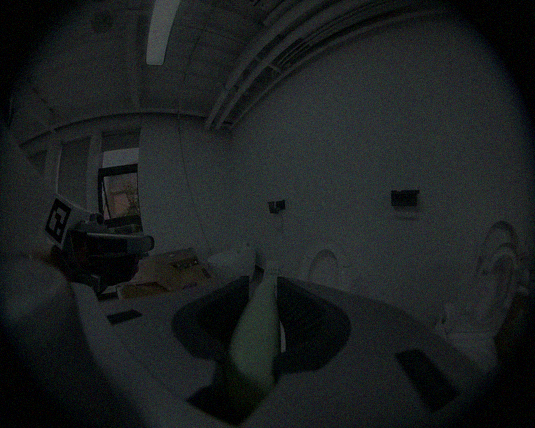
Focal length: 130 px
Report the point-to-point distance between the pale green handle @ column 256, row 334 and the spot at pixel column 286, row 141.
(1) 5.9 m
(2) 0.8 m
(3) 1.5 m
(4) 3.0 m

(3) 1.5 m

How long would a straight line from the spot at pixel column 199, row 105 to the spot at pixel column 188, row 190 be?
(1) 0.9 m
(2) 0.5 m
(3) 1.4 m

(3) 1.4 m

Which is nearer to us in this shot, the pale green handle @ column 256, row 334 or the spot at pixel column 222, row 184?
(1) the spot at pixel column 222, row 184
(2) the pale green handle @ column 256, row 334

(2) the pale green handle @ column 256, row 334

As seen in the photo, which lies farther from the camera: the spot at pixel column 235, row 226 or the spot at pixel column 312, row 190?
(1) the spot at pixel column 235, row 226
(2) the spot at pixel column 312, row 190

(1) the spot at pixel column 235, row 226

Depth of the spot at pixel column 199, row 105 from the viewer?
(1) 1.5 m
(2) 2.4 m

(1) 1.5 m

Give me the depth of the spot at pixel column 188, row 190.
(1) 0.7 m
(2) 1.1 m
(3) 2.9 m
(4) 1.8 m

(4) 1.8 m

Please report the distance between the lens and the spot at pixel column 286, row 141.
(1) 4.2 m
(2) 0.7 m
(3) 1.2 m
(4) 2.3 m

(3) 1.2 m

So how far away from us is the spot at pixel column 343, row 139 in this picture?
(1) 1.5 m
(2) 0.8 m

(2) 0.8 m

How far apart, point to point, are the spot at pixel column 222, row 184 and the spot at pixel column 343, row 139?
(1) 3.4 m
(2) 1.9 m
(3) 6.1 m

(2) 1.9 m

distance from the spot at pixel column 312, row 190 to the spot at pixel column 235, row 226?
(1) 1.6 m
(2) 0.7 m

(1) 1.6 m

